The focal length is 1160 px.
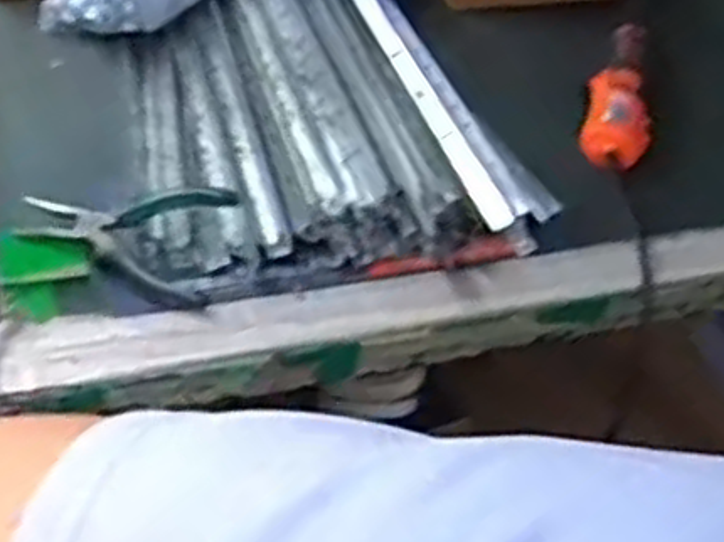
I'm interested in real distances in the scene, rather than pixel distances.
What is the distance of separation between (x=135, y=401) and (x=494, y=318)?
249mm

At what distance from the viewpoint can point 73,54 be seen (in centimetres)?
98.7

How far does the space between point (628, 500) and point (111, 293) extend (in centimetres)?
59.3

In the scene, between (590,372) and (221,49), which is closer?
(221,49)

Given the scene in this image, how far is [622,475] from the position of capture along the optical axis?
0.750ft

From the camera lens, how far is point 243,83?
3.023 ft

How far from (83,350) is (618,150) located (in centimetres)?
44.6

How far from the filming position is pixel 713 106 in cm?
121.1

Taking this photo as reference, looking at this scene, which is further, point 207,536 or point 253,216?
point 253,216

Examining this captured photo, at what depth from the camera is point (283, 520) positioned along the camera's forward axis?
0.242 meters

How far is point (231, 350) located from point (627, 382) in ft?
2.028

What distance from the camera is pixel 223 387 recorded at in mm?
755

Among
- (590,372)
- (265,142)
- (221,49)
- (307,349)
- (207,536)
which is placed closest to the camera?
(207,536)

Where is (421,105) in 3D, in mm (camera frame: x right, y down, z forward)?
(48, -133, 928)

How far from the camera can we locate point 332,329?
77.8 centimetres

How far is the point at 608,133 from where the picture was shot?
3.022 ft

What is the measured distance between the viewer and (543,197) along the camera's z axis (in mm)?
874

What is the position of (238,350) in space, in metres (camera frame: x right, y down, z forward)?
(-0.080, 0.052, 0.751)

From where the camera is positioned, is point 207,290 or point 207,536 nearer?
point 207,536

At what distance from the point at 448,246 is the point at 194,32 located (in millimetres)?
321

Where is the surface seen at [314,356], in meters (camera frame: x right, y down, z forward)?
(-0.032, 0.056, 0.775)

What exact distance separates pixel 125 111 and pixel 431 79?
9.98 inches

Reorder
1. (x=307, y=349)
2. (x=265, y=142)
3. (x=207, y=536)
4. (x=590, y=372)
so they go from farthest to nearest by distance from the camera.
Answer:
(x=590, y=372)
(x=265, y=142)
(x=307, y=349)
(x=207, y=536)
